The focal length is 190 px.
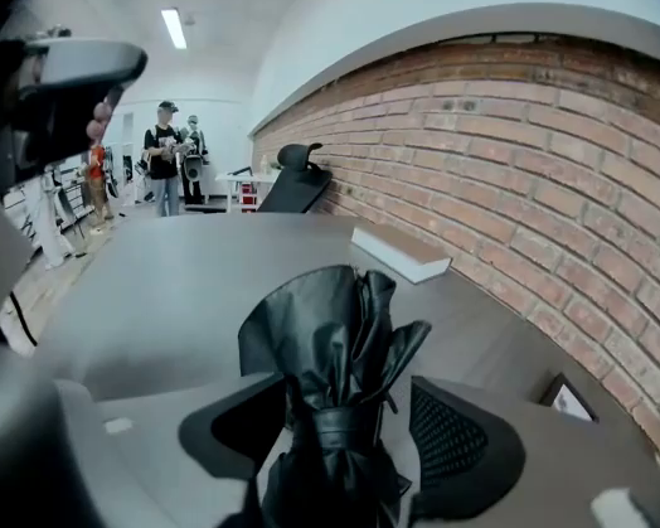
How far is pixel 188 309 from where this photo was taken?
21.2cm

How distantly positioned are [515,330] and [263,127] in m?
3.561

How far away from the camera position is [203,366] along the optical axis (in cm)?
15.4

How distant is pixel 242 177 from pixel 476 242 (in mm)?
1770

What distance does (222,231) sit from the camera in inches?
17.32

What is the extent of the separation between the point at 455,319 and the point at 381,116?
2.527 ft

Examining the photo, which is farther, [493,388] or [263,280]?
[263,280]

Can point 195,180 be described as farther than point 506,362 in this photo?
Yes

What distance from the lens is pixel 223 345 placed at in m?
0.180

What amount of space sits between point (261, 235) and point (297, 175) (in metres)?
0.741

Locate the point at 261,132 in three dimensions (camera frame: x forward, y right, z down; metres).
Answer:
(2.762, -1.136, -2.147)

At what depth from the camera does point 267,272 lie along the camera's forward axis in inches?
12.32

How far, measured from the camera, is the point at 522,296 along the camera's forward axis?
30.2cm

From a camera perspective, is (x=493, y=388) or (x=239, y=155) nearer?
(x=493, y=388)

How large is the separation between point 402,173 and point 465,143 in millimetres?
228

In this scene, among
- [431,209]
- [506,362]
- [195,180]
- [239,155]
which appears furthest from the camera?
[239,155]

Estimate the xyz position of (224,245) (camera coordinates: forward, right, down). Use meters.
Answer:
(0.378, -0.221, -0.043)

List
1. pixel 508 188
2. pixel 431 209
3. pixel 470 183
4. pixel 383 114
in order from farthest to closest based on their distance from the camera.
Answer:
pixel 383 114 > pixel 431 209 > pixel 470 183 > pixel 508 188

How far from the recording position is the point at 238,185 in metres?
1.745

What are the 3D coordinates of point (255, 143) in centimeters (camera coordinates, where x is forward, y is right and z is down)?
(330.5, -146.0, -234.5)

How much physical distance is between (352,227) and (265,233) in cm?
28.9

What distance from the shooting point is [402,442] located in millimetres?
113

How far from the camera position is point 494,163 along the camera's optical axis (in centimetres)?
33.7
